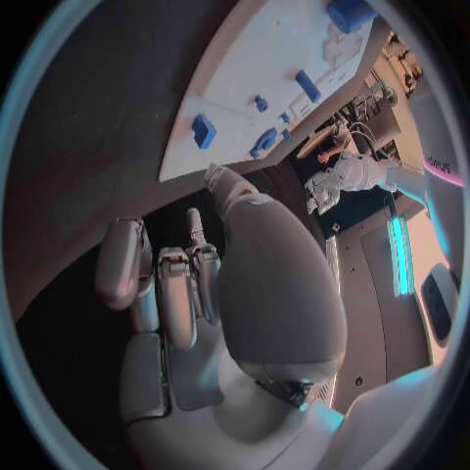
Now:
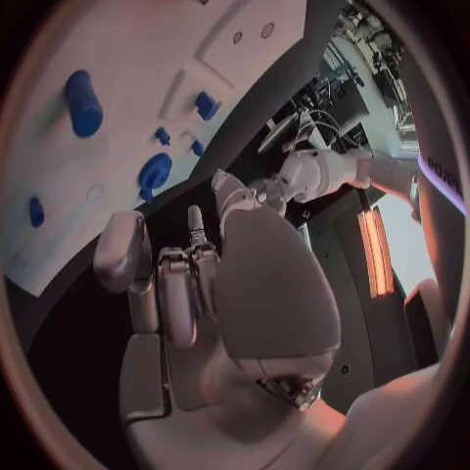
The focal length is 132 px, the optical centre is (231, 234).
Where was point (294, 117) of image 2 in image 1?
[332, 129]
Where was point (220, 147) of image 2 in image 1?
[288, 141]
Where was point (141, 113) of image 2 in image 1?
[287, 100]
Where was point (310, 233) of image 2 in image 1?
[338, 246]
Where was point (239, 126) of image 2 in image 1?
[303, 128]
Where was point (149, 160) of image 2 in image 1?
[269, 129]
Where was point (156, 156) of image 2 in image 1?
[272, 128]
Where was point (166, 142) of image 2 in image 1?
[287, 122]
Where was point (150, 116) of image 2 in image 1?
[287, 104]
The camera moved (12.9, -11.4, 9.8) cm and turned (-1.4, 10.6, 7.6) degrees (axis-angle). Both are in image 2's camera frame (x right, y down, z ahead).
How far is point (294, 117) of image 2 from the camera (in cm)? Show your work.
In image 1: (332, 129)
Lens distortion: too large to triangulate
Estimated depth: about 114.2 cm
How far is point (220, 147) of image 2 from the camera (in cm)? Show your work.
In image 1: (288, 141)
Lens distortion: too large to triangulate
Estimated depth: about 36.3 cm
